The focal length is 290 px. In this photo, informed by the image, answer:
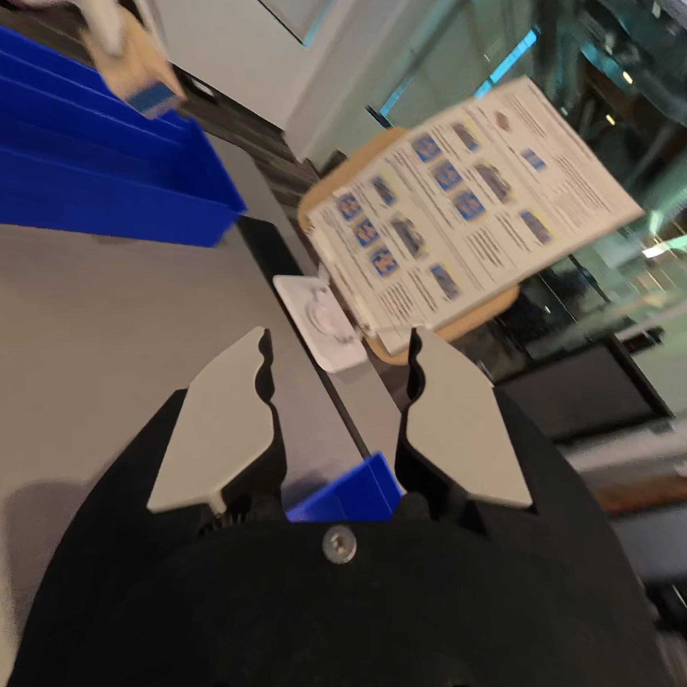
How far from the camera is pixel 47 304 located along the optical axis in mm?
303

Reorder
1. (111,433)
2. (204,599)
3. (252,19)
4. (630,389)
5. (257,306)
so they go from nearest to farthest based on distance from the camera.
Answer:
(204,599)
(111,433)
(257,306)
(630,389)
(252,19)

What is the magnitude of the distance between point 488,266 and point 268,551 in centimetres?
45.1

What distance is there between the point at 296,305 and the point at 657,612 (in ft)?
10.956

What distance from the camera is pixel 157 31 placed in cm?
24.3

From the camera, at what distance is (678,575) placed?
0.602 metres

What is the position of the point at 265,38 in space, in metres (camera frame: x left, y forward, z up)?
(0.659, 2.431, 2.570)

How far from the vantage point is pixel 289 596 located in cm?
4.4

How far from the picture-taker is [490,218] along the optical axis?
42.1 cm

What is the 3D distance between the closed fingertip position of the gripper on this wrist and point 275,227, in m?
0.627

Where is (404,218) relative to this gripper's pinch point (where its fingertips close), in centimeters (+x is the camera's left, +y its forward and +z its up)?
(-9.6, 30.5, 19.0)

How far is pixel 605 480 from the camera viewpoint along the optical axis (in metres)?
3.205

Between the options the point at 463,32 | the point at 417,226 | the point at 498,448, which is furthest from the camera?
the point at 463,32

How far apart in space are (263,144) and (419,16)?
1.900 meters

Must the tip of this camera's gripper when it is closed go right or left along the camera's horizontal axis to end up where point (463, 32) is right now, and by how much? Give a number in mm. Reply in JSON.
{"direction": "right", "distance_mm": 1400}

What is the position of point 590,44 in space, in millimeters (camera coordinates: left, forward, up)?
(-2599, 3036, 3149)

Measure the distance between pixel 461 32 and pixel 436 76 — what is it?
43.2cm

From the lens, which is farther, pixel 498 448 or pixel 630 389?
pixel 630 389

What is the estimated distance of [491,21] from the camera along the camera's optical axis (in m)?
3.431

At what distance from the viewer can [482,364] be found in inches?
149.10

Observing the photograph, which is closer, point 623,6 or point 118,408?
point 118,408

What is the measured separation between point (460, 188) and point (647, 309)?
5635 mm

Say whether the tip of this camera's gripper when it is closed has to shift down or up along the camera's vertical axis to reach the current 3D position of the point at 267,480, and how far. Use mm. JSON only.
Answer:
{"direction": "down", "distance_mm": 40}

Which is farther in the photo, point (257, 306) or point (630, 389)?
point (630, 389)

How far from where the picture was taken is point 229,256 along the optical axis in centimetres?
53.0

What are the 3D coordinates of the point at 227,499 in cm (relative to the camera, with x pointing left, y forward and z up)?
(2.6, 6.4, -3.4)

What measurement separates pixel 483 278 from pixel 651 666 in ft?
1.406
